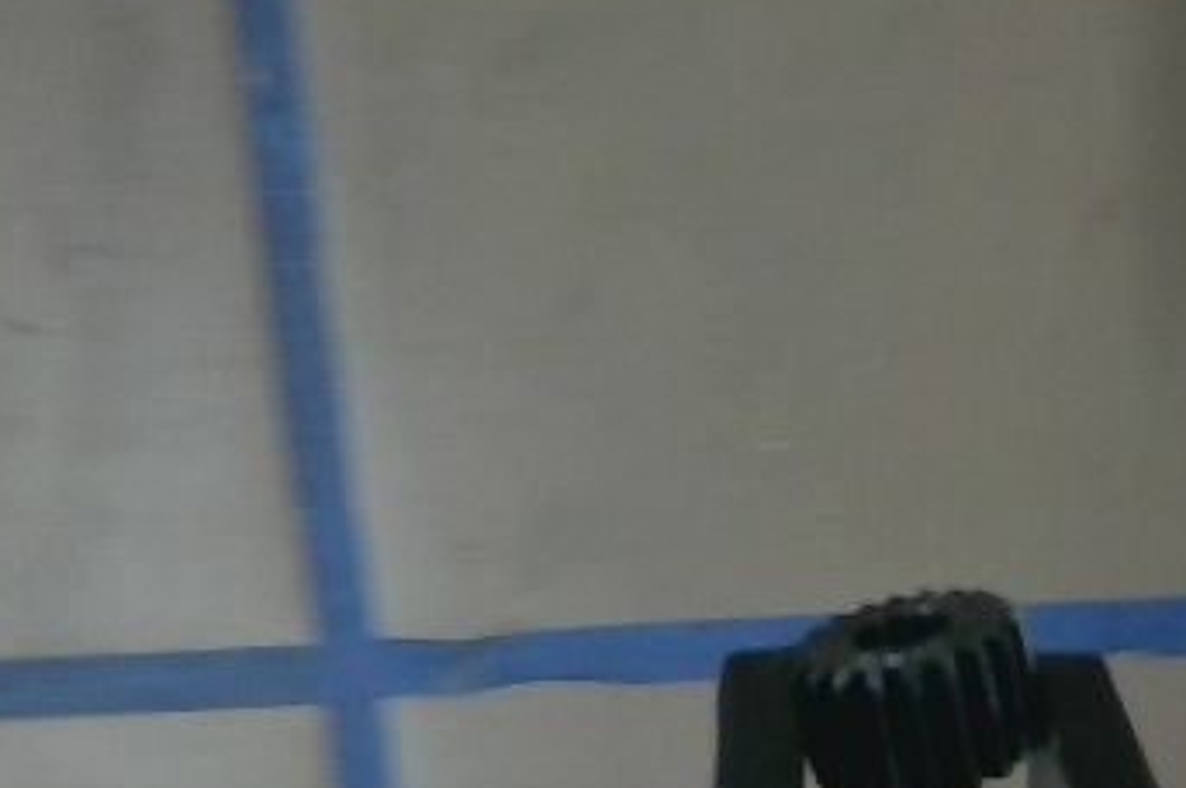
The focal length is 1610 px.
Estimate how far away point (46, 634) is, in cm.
25.8
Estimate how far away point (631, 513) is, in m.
0.254
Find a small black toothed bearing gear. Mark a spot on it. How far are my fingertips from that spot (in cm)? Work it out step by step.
Where the fingertips would meet: at (913, 755), depth ≈ 16.0 cm
Small black toothed bearing gear: at (914, 686), depth ≈ 14.3 cm
Ahead = object depth - fingertip depth = 14.3 - 16.0 = -1.7 cm
Right of the fingertips ≈ -0.1 cm
Down from the fingertips ≈ -1.2 cm
Distance = √(ahead² + right² + down²) = √((-1.7)² + (-0.1)² + (-1.2)²) = 2.1 cm
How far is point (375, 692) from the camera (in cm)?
25.8
